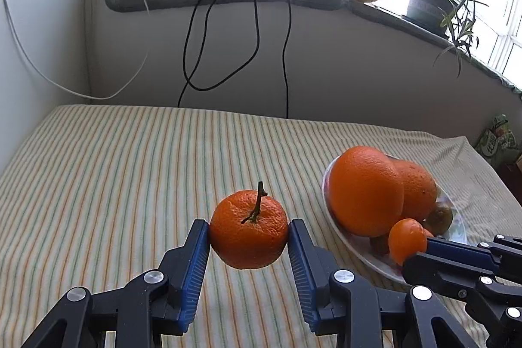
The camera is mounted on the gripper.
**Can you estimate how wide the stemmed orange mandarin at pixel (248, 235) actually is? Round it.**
approximately 0.04 meters

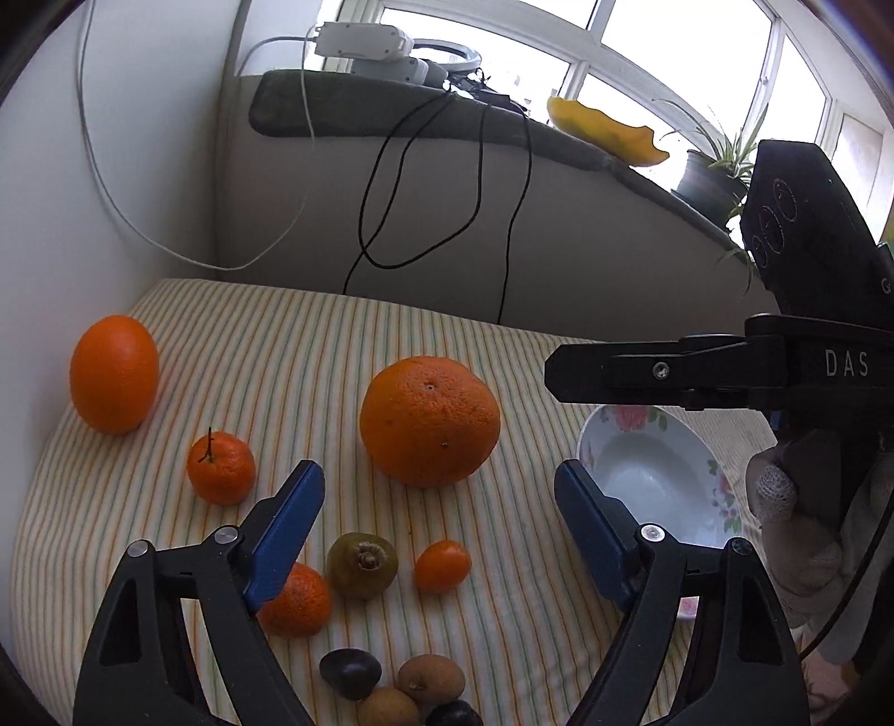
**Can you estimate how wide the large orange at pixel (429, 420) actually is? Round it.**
approximately 0.07 meters

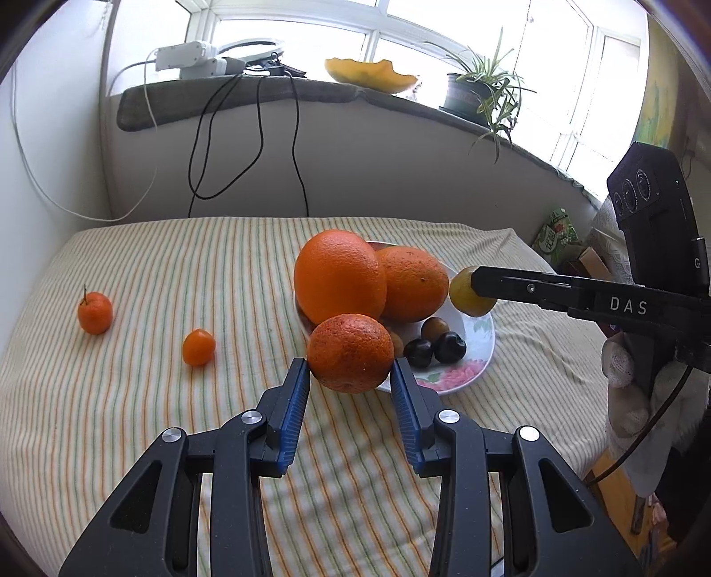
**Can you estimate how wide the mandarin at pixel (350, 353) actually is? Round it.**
approximately 0.04 meters

